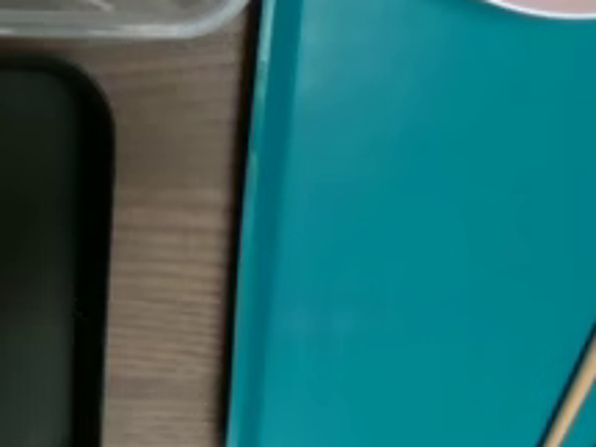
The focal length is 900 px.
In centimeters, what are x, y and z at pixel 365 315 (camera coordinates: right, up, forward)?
(2.4, -3.4, 35.0)

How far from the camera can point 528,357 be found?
14.57 inches

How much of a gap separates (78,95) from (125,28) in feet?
0.305

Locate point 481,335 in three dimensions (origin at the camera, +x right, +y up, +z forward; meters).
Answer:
(0.069, -0.042, 0.363)

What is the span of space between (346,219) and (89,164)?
96 mm

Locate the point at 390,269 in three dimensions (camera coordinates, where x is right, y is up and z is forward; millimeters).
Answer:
(33, -16, 347)

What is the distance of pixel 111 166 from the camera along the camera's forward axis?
0.310 metres

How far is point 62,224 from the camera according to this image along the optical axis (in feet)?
1.030

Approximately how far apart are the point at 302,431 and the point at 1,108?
0.549ft

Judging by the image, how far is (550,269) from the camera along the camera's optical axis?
362 mm

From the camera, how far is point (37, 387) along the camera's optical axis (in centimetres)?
32.8

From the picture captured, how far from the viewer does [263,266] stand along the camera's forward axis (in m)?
0.334

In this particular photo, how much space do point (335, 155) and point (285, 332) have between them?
6.9cm

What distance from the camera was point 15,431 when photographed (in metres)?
0.330

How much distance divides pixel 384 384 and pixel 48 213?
14.5 centimetres

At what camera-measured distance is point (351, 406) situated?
0.358 m

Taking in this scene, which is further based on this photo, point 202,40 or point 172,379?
point 172,379

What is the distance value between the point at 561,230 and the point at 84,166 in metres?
0.183

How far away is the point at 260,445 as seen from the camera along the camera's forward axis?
35.3cm

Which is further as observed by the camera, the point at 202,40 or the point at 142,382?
the point at 142,382
